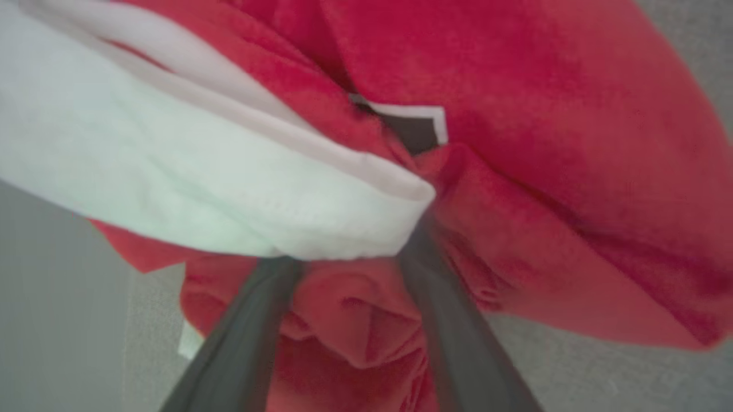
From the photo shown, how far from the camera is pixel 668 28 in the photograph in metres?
0.070

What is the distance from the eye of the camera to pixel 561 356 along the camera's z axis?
0.088 metres

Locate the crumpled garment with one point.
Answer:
(544, 143)

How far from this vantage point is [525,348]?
89 millimetres

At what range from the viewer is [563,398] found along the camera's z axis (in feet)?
0.298

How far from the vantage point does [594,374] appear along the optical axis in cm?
8.7

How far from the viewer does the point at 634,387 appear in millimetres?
86

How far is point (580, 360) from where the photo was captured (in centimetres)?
8.7

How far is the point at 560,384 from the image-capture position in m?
0.090
